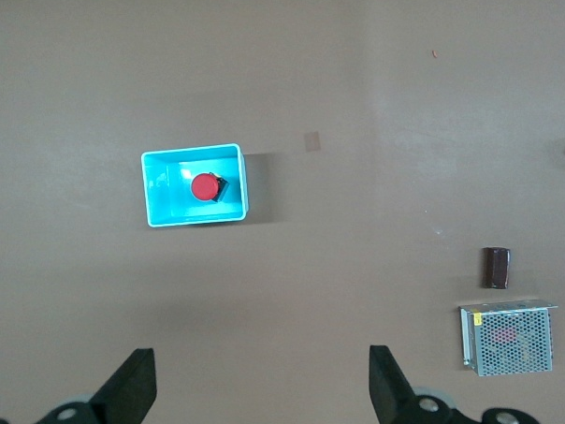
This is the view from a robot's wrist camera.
Tell me the distance from the viewpoint to the surface at (426, 11). In inches, please. Digits only.
21.7
Quick one: depth of the surface at (266, 303)? In inches, please. Digits only.
23.0
The surface at (266, 303) is how far from the surface at (426, 11)? In inches, please. Digits only.
20.4
What depth would a depth sensor at the camera report for the surface at (244, 348)? In inches, please. Digits only.
23.2
Tell me the distance from the viewpoint to the surface at (395, 352). In inches, please. Digits only.
22.6
Along the viewing direction, how far away is the surface at (200, 244)? In inches, please. Digits only.
23.2
Where along the depth axis is the surface at (533, 152), counting from the camera? In inches, please. Digits only.
21.6
Length of the straight line joining the surface at (395, 352) and the surface at (200, 244)? In inches, please. Digits only.
14.1
